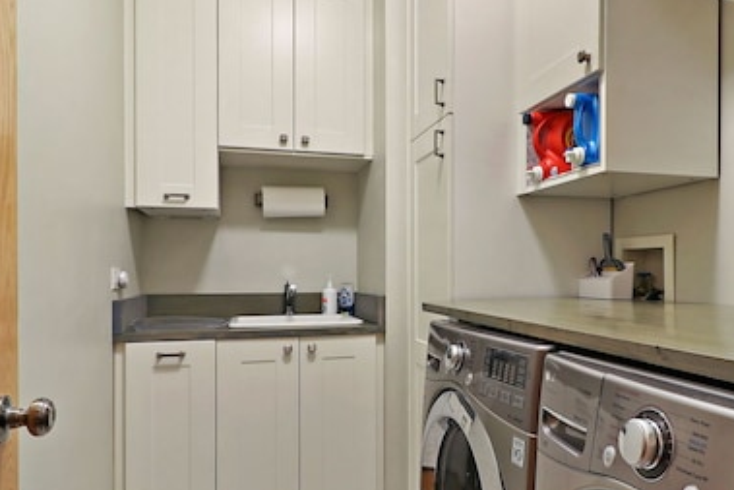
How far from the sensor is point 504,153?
6.43 ft

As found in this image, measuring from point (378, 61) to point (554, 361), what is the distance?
2.01m

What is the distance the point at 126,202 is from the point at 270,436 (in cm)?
108

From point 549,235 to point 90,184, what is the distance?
4.72ft

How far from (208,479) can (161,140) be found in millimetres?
1351

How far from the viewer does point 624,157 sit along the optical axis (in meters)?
1.53

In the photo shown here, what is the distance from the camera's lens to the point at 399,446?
7.81 ft

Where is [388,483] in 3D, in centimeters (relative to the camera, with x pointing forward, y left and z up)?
(237, -9, -98)

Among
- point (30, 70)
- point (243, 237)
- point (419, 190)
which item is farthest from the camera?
point (243, 237)

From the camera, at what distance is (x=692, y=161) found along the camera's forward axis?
1.56m

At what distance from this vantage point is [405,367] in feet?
7.83

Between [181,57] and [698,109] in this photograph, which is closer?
[698,109]

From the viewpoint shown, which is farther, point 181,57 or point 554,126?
point 181,57

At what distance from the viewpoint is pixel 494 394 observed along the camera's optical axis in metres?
1.08

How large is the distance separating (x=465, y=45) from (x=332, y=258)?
53.5 inches

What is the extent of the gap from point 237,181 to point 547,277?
5.39ft

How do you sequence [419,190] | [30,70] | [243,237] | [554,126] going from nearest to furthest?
[30,70] < [554,126] < [419,190] < [243,237]

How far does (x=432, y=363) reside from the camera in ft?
4.80

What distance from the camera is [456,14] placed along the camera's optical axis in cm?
196

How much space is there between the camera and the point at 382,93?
8.41 ft

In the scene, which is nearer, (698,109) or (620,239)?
(698,109)

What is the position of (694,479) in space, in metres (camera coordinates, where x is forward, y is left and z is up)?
(0.55, -0.34, -0.24)

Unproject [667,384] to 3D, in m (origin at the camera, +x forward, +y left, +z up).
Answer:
(0.65, -0.36, -0.17)
